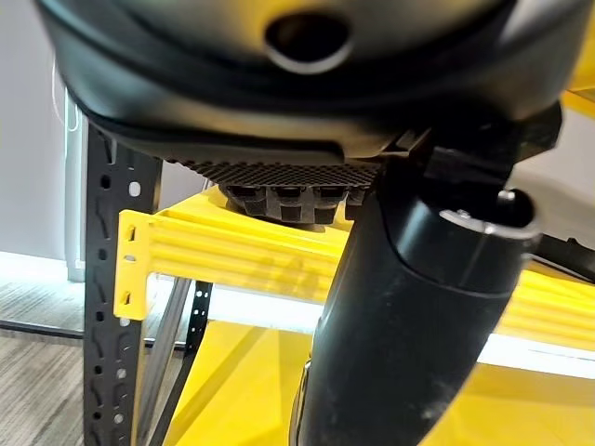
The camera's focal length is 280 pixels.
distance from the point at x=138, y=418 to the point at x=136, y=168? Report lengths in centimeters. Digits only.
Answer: 31.0
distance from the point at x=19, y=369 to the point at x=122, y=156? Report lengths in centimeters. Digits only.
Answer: 104.8
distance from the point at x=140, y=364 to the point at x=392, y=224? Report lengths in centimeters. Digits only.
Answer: 35.3
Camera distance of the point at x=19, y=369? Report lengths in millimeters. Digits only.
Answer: 834
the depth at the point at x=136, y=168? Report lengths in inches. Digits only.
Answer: 9.1
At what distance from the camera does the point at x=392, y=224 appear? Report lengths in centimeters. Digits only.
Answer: 6.2
